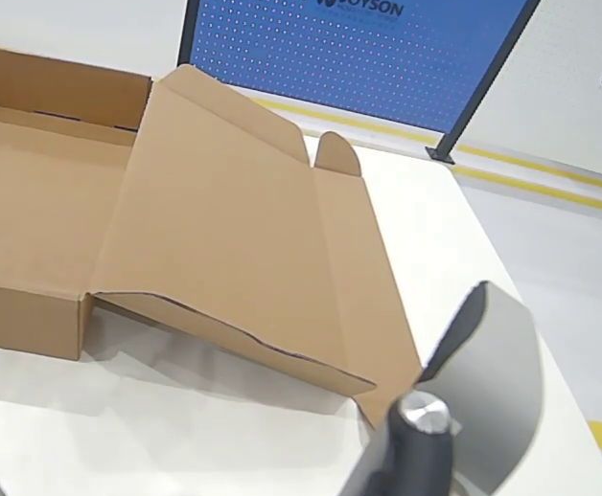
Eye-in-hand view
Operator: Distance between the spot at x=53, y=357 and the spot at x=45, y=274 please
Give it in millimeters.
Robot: 79
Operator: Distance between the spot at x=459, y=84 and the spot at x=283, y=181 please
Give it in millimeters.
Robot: 2278
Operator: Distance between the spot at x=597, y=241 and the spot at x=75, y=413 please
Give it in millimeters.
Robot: 2652
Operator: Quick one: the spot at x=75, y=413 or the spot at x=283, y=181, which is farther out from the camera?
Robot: spot at x=283, y=181
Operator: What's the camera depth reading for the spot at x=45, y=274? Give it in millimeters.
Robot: 325
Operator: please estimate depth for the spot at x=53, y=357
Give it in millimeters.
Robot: 277
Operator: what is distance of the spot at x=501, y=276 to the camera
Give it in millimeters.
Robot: 527
